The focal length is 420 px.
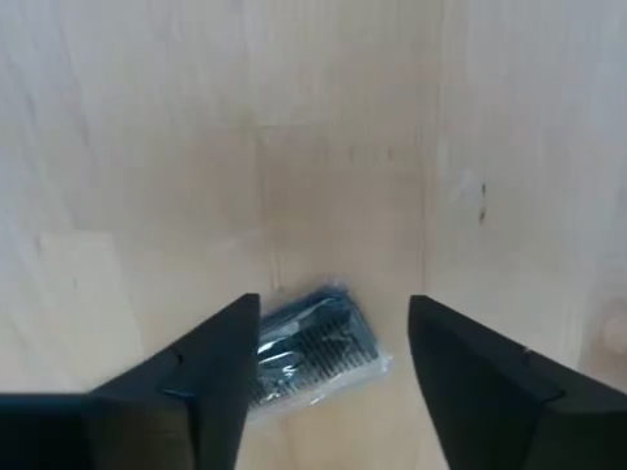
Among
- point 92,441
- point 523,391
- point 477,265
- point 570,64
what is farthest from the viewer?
point 477,265

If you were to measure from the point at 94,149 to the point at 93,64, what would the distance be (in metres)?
0.022

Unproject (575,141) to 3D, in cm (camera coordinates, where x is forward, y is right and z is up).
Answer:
(10.9, 6.6, 2.4)

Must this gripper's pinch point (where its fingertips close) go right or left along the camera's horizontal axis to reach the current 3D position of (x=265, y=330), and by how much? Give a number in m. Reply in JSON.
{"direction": "left", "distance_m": 0.020}

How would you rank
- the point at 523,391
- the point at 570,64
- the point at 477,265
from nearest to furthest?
the point at 523,391
the point at 570,64
the point at 477,265

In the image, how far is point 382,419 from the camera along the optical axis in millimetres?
149

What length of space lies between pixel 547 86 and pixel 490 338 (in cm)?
6.5

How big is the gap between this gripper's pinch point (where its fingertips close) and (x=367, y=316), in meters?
0.026

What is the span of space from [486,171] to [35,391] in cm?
17.2

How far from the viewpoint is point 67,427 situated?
0.034 meters

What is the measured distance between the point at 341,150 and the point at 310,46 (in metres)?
0.027

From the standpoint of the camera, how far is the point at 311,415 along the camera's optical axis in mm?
149

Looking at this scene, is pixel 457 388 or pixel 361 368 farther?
pixel 361 368

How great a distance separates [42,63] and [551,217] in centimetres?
14.2

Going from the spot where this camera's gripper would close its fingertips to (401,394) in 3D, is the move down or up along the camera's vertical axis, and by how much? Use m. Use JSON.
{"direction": "down", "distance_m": 0.034}

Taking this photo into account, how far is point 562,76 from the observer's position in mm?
104

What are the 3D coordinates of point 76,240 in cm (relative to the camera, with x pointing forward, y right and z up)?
(12.7, -7.3, -0.2)

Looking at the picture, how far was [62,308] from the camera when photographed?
13.7 centimetres

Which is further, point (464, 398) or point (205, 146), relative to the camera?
point (205, 146)

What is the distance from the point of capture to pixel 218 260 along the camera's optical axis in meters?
0.127

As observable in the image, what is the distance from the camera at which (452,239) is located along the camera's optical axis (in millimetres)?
121

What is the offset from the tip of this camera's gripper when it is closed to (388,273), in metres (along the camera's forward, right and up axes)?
(0.017, 0.017, 0.009)

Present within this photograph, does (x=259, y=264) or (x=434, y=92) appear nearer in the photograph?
(x=434, y=92)

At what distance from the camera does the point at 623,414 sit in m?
0.046

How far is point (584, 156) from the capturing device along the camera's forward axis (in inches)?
4.36

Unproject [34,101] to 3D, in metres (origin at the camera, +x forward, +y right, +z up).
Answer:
(0.111, -0.076, 0.036)
